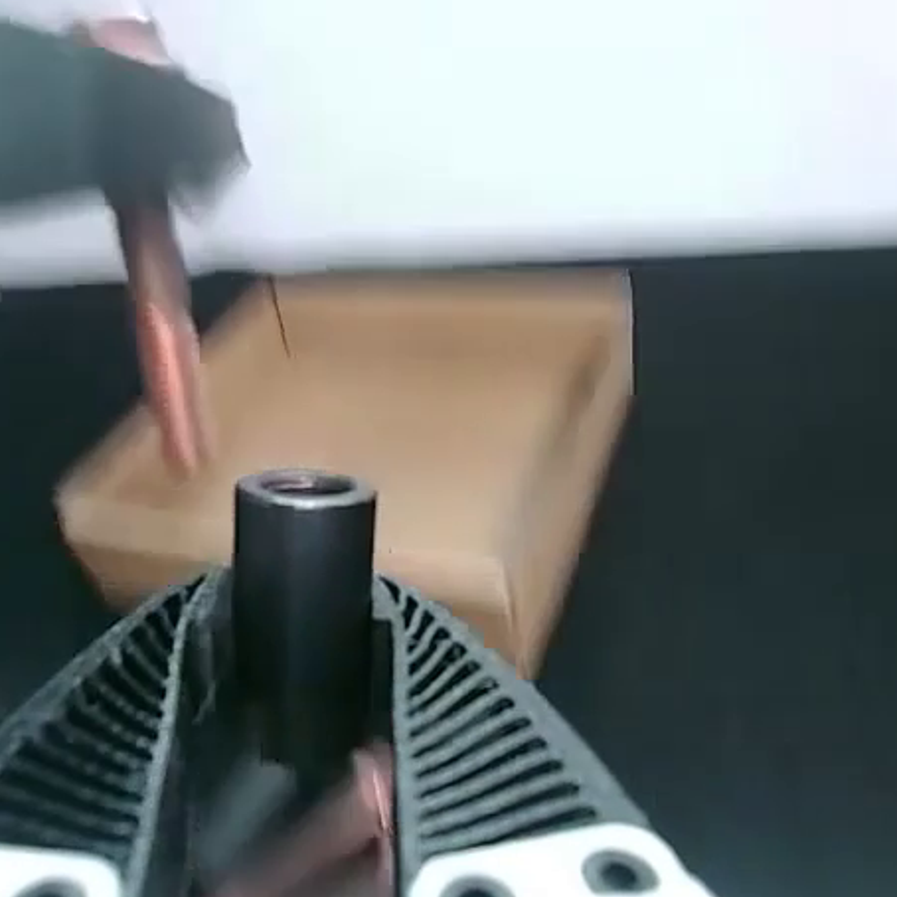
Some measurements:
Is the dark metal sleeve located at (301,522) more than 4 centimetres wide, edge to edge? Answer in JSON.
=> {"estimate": false}
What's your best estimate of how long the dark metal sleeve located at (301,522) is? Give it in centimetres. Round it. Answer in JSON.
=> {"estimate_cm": 4}
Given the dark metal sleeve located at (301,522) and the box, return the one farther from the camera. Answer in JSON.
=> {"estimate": "box"}
